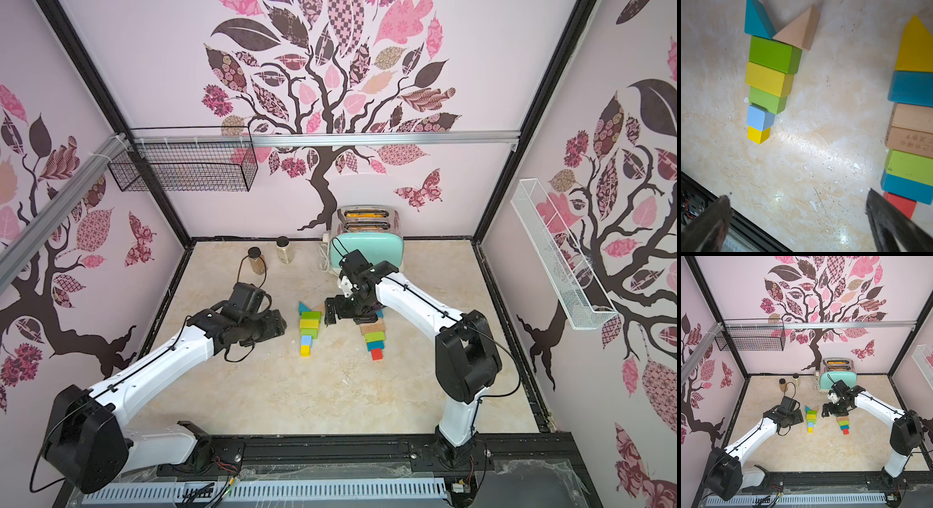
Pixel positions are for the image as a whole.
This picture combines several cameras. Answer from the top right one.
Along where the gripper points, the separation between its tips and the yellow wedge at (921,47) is 7.3 cm.
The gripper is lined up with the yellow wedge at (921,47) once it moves 10.4 cm right and 8.7 cm up.
